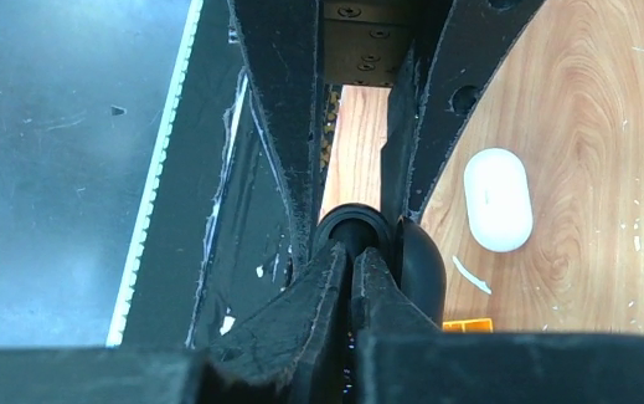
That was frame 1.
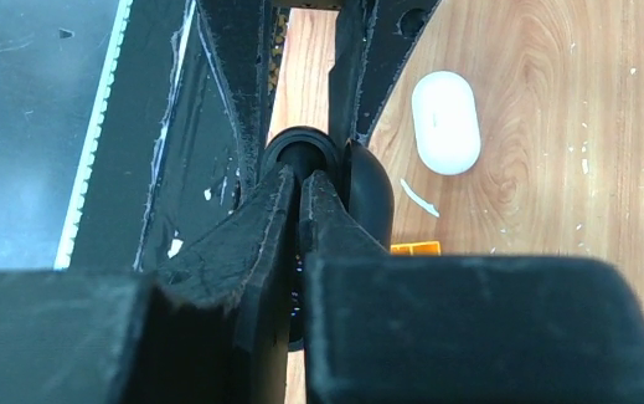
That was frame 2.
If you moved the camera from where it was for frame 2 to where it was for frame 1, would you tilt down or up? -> Up.
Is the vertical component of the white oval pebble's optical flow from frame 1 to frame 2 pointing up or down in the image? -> Up.
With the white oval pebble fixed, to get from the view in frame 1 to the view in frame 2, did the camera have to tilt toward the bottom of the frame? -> Yes.
